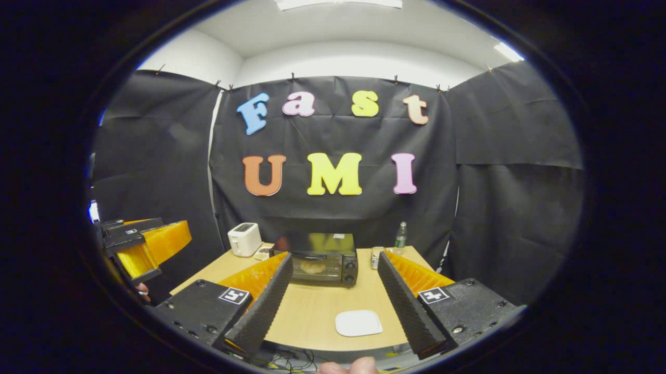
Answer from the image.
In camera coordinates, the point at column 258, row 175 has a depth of 40.5 inches.
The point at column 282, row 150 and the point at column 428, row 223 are 47.6 inches apart.
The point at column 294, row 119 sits 41.3 inches from the camera.
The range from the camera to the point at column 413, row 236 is 42.8 inches.
